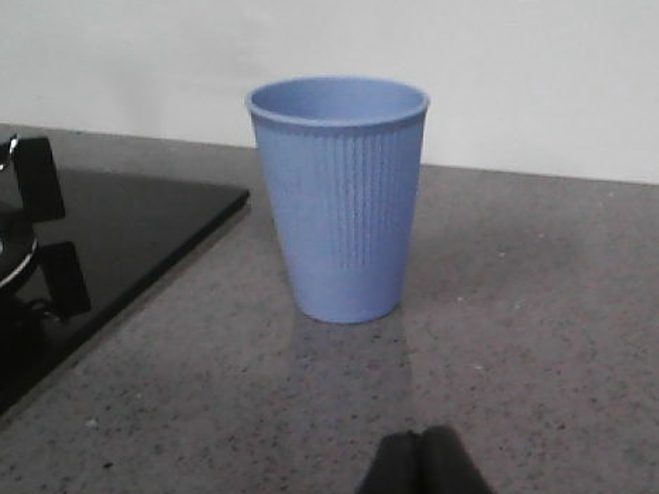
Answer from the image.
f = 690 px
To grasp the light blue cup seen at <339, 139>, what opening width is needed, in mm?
68
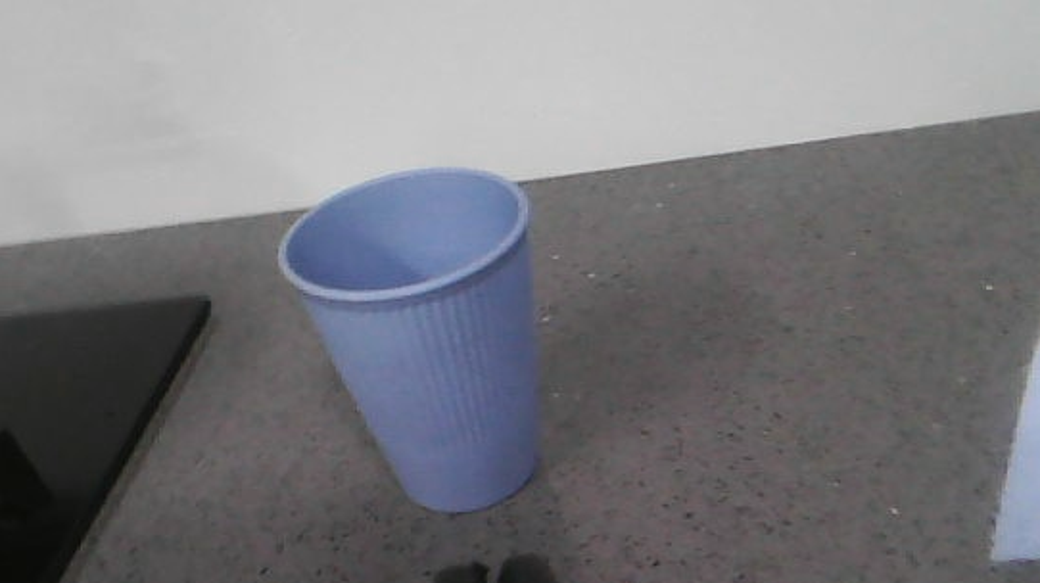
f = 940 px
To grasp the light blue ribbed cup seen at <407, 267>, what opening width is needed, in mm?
69
